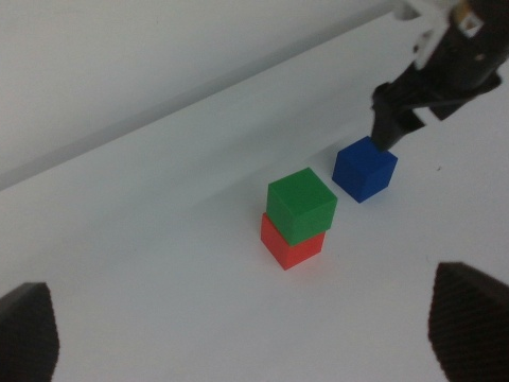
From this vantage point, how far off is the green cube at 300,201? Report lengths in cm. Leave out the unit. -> 45.8
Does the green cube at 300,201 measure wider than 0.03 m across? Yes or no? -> Yes.
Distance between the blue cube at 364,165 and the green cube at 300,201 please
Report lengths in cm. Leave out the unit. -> 13.6
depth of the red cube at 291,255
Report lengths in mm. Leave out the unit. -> 502
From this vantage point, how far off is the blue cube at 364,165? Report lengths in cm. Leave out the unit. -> 55.4
